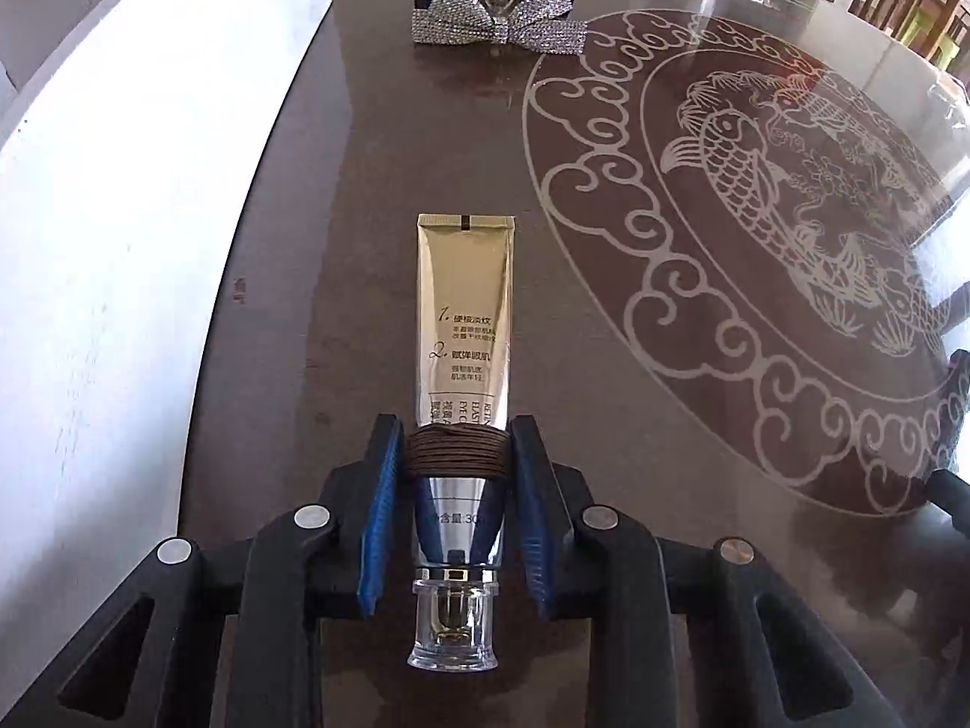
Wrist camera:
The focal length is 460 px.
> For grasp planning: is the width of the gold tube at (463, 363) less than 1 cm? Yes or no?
no
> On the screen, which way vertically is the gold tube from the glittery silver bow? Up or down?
down
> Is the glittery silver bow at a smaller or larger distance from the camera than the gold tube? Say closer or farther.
farther
